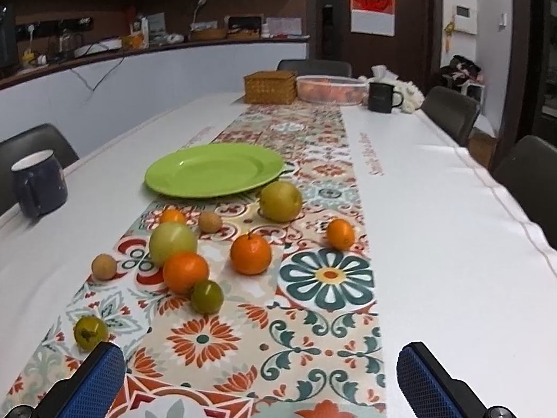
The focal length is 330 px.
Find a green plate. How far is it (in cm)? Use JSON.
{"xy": [225, 167], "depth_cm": 53.8}
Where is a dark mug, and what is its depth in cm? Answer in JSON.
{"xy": [37, 174], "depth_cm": 40.6}
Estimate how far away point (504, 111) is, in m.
1.455
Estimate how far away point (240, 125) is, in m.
0.797
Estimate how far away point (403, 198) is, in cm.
44.6
